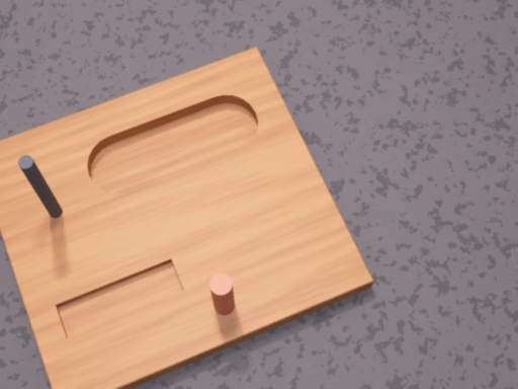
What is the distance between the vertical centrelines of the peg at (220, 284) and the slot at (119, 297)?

5.0 centimetres

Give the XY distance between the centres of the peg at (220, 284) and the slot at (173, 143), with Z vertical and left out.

8.9 centimetres

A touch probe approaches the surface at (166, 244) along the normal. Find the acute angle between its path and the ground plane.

90 degrees

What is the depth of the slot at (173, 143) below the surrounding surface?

0.9 centimetres

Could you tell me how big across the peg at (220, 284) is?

1.0 centimetres

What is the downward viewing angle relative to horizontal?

67 degrees

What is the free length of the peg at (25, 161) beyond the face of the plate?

5.7 centimetres

